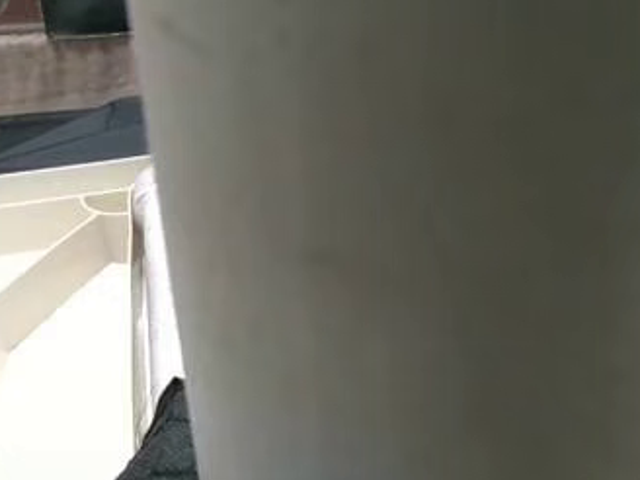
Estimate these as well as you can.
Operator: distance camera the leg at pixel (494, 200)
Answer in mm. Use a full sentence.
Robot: The depth at the leg at pixel (494, 200) is 44mm.
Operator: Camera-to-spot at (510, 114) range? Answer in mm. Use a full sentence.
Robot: In this image, the depth of the spot at (510, 114) is roughly 42mm.
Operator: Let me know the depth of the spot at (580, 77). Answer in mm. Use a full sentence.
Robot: From the lens, the spot at (580, 77) is about 41mm away.
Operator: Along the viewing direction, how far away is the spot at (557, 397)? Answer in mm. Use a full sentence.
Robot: Seen from the camera, the spot at (557, 397) lies at a depth of 47mm.
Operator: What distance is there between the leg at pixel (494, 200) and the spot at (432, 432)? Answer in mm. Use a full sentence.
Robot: Measured in 3D, the distance from the leg at pixel (494, 200) to the spot at (432, 432) is 15mm.
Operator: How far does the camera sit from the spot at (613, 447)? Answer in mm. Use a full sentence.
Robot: The depth at the spot at (613, 447) is 49mm.
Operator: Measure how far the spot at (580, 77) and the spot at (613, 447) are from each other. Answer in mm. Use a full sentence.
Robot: distance from the spot at (580, 77) to the spot at (613, 447) is roughly 23mm
